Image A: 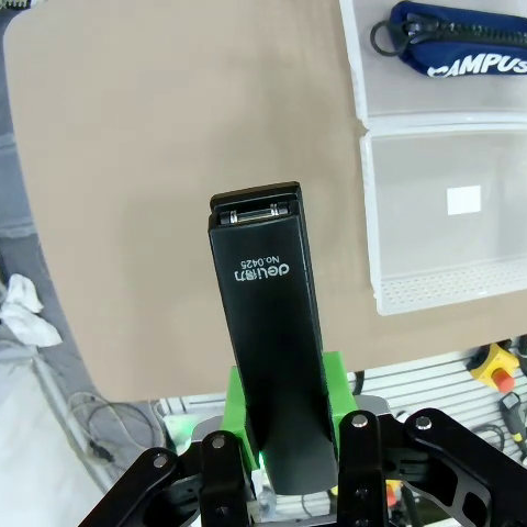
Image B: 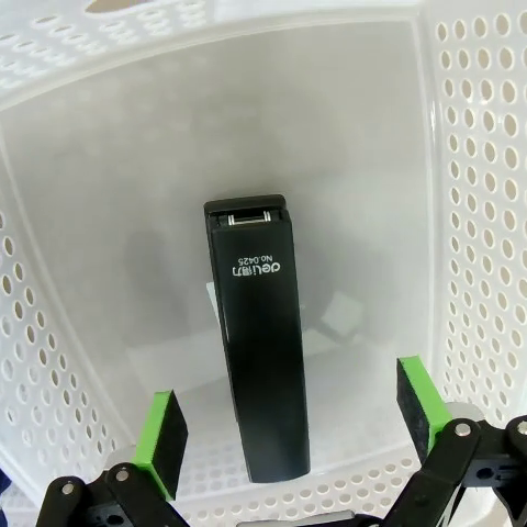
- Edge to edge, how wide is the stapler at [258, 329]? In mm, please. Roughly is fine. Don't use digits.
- Twenty-eight millimetres
